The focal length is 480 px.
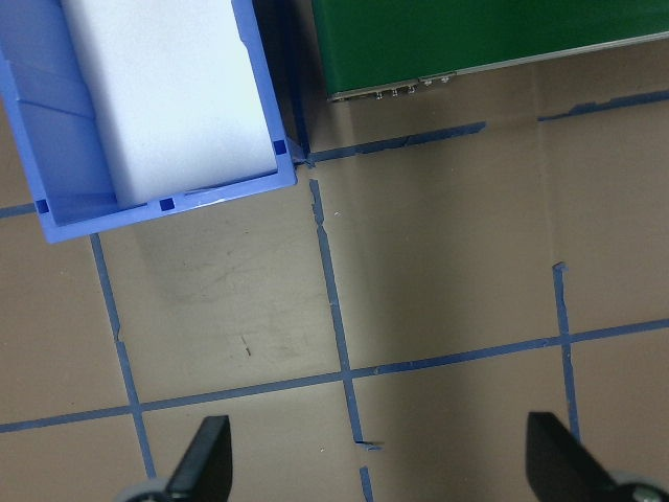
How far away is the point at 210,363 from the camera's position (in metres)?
0.543

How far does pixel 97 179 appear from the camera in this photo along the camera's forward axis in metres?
0.470

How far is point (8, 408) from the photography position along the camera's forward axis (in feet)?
1.833

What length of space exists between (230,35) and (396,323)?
341 mm

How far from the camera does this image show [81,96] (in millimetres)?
468

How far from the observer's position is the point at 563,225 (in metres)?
0.507

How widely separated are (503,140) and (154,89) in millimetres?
355

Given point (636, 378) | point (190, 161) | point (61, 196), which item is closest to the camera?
point (61, 196)

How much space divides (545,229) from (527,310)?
0.089 metres

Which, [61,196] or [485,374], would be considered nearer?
[61,196]

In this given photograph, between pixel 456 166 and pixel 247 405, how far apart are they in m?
0.350

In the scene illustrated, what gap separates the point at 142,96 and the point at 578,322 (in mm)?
513

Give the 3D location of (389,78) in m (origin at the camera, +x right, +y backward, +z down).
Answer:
(0.043, -0.414, -0.148)

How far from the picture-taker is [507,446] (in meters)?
0.550

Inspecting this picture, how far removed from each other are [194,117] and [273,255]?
16.1 centimetres

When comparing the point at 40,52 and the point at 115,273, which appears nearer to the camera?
the point at 40,52

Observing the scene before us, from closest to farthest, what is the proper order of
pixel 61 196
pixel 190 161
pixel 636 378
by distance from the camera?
pixel 61 196, pixel 190 161, pixel 636 378

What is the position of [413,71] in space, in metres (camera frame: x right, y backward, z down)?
(0.064, -0.413, -0.153)

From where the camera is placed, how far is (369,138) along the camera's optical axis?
19.57 inches

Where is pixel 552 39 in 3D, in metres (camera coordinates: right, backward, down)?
(0.179, -0.405, -0.178)

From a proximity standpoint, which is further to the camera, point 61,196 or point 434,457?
point 434,457

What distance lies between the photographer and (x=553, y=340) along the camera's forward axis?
1.734 feet

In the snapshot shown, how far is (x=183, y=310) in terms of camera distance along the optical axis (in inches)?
21.01
